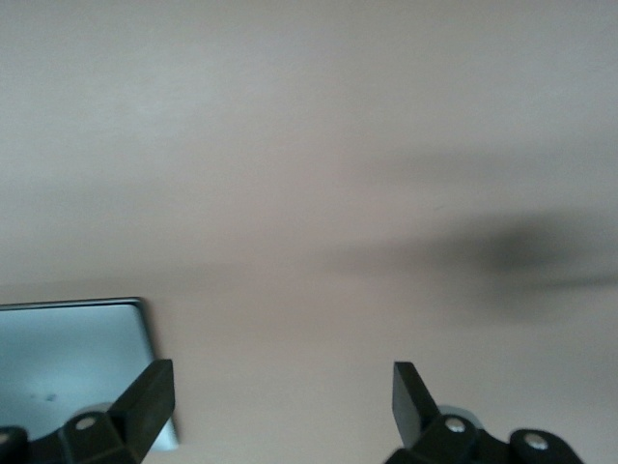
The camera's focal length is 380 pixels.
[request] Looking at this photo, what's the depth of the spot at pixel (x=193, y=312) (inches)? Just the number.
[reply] 16.6
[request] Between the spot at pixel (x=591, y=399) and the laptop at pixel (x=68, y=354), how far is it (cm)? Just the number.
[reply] 61.0
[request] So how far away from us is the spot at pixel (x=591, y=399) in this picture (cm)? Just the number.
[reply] 42.3
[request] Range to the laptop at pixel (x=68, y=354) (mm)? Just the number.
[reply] 437
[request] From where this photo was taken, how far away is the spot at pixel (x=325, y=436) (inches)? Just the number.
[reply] 18.1
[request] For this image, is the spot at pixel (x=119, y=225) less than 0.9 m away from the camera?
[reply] Yes
